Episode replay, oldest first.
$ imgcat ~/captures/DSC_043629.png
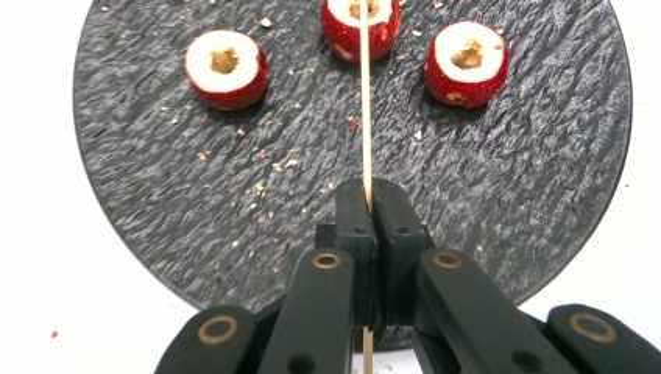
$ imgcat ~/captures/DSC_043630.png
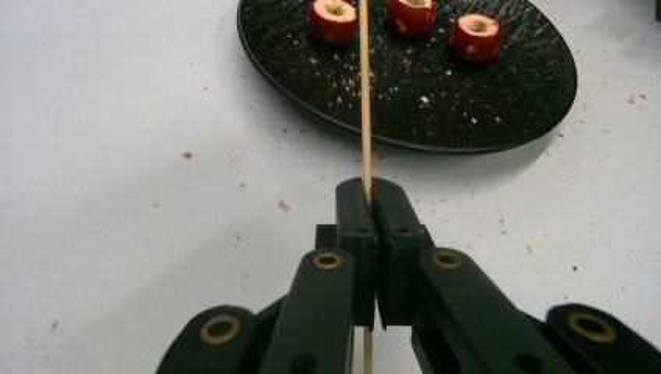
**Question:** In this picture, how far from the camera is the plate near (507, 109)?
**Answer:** 187 mm

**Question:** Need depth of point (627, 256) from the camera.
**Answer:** 162 mm

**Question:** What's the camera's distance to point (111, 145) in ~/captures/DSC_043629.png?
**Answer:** 121 mm

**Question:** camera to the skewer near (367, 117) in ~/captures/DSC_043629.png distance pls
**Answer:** 103 mm

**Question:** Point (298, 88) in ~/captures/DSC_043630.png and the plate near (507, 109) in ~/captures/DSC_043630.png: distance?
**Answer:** 116 mm

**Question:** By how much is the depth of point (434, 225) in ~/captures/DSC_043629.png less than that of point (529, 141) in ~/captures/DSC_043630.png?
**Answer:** 42 mm

